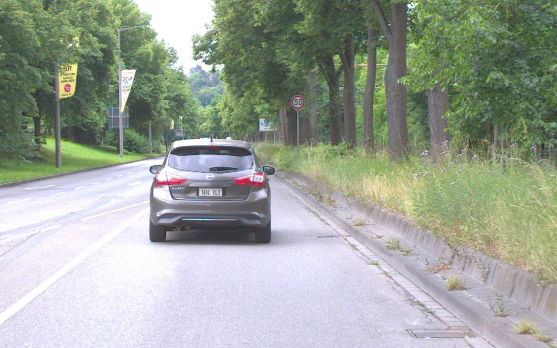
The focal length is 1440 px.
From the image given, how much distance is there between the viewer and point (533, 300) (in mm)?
11838

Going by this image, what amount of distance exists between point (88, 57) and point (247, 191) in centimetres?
5060

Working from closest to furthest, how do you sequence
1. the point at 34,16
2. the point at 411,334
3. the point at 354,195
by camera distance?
the point at 411,334, the point at 354,195, the point at 34,16

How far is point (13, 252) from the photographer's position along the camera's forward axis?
62.2 ft

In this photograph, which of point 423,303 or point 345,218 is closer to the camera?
point 423,303

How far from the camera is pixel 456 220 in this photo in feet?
53.4

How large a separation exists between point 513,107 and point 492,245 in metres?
8.88

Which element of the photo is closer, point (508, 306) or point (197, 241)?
point (508, 306)

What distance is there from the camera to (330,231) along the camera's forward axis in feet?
80.8

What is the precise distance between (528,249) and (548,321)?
1.72 metres

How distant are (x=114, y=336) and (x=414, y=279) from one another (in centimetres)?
563

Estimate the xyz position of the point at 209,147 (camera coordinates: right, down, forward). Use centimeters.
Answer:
(-96, -36, 2019)

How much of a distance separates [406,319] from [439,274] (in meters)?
2.61

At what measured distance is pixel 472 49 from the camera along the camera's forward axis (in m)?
22.7

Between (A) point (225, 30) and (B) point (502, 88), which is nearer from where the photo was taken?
(B) point (502, 88)

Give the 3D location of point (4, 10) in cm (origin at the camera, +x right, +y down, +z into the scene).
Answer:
(-1224, -727, 6421)

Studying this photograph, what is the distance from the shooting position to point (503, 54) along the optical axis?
75.5 feet

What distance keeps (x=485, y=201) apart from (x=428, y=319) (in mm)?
4210

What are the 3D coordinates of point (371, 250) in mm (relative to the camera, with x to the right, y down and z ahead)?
(1294, 1057, 20174)

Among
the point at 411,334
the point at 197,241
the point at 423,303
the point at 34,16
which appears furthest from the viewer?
the point at 34,16

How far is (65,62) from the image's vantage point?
69840 mm

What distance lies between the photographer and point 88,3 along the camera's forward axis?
71.2 metres

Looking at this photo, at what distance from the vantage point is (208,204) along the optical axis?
64.9 feet
